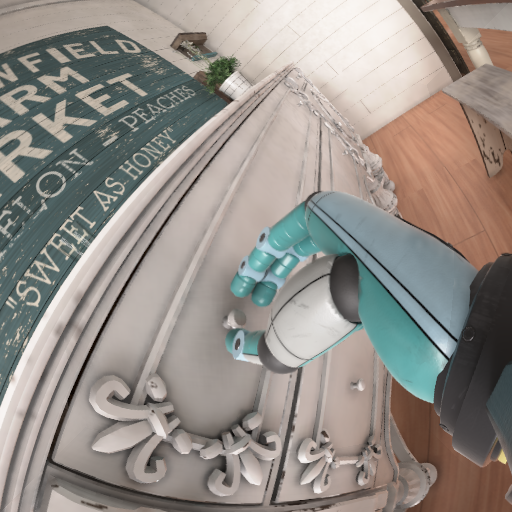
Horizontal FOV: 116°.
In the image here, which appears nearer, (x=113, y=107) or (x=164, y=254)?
(x=164, y=254)

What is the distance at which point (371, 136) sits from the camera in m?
1.99

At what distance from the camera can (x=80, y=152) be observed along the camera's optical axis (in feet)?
1.94

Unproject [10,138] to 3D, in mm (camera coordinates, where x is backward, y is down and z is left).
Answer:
(-433, -348, 727)

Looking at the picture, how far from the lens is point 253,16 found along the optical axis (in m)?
1.42

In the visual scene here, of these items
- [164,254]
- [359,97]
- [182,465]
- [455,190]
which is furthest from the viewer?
[359,97]

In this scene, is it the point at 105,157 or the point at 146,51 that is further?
the point at 146,51

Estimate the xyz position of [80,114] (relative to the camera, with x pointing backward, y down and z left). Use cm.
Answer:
(-62.9, -49.0, 60.8)

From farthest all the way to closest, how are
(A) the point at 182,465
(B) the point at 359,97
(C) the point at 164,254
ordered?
1. (B) the point at 359,97
2. (C) the point at 164,254
3. (A) the point at 182,465

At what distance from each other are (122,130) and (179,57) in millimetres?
1101

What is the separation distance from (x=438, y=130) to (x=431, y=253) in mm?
1936

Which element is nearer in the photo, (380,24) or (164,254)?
(164,254)

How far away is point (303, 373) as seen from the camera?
0.834ft

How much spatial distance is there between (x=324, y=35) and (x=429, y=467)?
262.2 centimetres

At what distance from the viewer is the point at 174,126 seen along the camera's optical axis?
905 mm

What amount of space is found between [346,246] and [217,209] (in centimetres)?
18.9

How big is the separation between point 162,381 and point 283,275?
0.13 m

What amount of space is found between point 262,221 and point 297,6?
7.236 feet

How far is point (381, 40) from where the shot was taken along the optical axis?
133.5cm

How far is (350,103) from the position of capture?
184.9cm

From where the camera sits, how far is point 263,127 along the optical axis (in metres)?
0.43

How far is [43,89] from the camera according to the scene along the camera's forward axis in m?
0.54

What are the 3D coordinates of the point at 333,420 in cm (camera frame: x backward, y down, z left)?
(-25.4, 20.1, -9.5)
